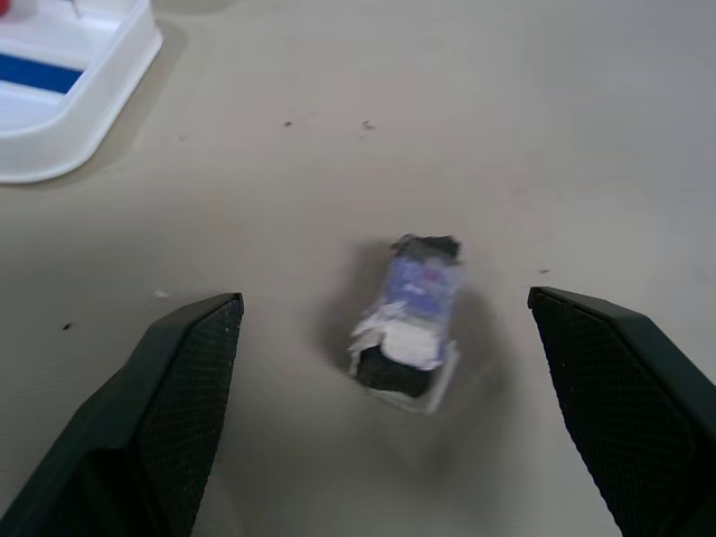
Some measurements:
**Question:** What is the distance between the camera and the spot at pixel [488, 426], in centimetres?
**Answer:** Around 10 centimetres.

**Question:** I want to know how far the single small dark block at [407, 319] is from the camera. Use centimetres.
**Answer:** The depth is 9 centimetres.

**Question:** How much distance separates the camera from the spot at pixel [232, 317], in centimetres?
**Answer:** The camera is 10 centimetres from the spot at pixel [232, 317].

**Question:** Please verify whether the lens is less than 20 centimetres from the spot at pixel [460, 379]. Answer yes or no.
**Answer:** yes

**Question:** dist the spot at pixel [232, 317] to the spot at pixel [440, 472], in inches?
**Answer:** Roughly 2 inches in a straight line.

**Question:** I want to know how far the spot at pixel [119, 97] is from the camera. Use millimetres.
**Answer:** Approximately 141 millimetres.

